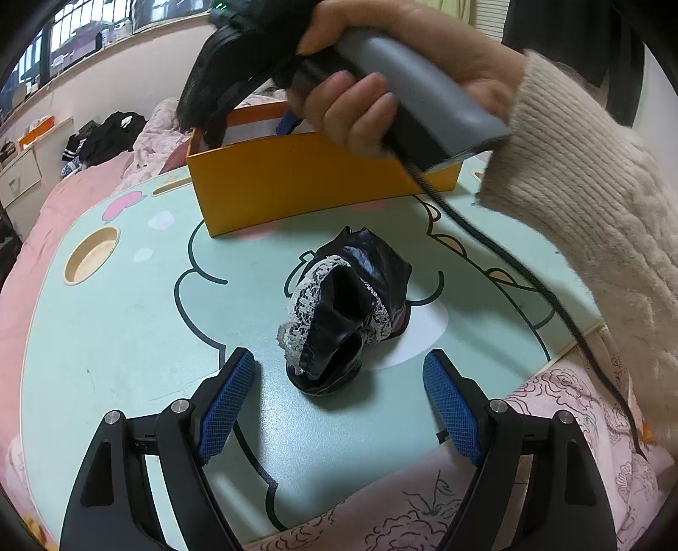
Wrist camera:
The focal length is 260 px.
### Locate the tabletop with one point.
(x=127, y=322)

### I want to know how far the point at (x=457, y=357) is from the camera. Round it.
about 6 inches

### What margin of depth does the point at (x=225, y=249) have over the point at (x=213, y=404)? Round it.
about 4 inches

